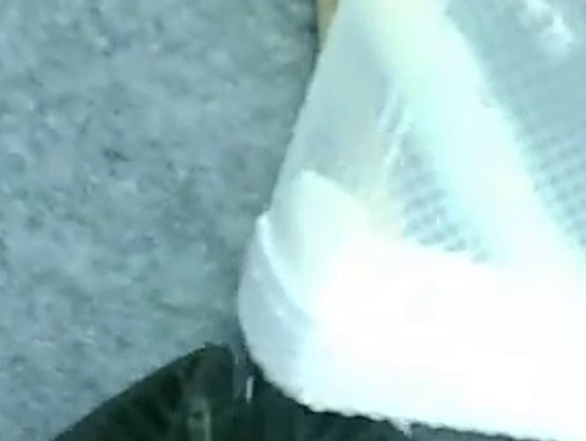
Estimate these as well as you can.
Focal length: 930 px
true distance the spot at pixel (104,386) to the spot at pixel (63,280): 0.02 meters
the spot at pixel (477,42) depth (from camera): 0.13 meters
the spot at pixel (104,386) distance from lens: 0.15 meters
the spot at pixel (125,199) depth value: 0.14 meters
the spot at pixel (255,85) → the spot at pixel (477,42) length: 0.03 meters
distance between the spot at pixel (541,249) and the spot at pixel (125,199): 0.06 meters
